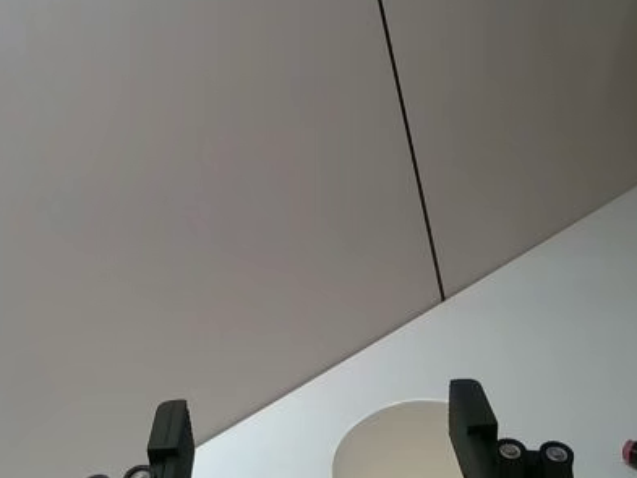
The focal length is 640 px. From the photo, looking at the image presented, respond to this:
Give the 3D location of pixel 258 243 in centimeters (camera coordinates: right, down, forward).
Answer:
(-5.5, 0.4, 58.3)

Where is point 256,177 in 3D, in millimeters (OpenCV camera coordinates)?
(-55, -55, 564)

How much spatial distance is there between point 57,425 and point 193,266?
17.3cm

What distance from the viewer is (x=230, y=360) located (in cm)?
59.9

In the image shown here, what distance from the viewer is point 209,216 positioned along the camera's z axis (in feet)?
1.80

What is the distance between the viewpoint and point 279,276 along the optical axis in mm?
605

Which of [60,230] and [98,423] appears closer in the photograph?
[60,230]

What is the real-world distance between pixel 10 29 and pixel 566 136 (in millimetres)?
618

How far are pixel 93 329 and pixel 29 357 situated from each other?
0.05 meters

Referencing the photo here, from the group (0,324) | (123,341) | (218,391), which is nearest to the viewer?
(0,324)

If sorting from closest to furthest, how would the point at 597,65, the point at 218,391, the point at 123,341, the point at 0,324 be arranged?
the point at 0,324, the point at 123,341, the point at 218,391, the point at 597,65

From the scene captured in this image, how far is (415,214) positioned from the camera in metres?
0.68

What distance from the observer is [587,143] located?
2.614ft

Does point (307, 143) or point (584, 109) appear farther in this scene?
point (584, 109)

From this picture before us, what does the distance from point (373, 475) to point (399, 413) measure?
36mm

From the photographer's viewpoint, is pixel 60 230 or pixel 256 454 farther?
pixel 256 454

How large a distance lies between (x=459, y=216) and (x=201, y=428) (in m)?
0.35

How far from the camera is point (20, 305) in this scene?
19.03 inches

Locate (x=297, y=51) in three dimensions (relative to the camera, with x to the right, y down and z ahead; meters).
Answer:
(-0.019, -0.164, 0.551)

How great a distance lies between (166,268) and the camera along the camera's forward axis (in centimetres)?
54.0

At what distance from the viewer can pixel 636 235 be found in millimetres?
753

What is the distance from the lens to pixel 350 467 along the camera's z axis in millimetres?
346

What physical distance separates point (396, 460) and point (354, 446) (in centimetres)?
3.3
